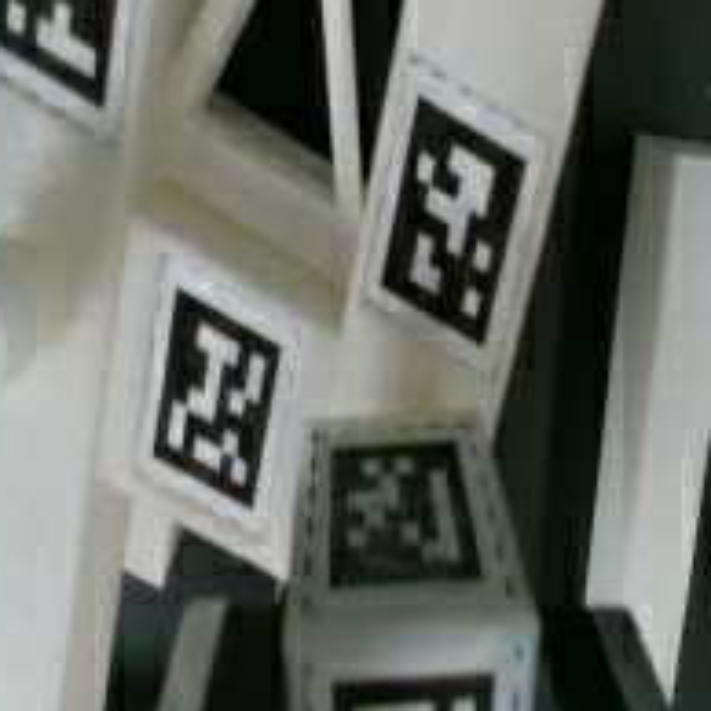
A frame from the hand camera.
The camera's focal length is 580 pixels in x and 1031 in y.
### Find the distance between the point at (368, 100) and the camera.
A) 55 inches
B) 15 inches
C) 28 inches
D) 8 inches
D

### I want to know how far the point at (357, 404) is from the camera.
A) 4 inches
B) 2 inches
A

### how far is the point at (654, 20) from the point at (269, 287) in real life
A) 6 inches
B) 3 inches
A

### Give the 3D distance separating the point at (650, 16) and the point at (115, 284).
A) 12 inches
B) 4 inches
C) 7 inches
C

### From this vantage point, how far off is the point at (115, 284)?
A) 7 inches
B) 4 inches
B

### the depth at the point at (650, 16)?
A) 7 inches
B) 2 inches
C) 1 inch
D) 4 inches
A

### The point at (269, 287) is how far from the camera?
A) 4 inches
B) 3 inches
A

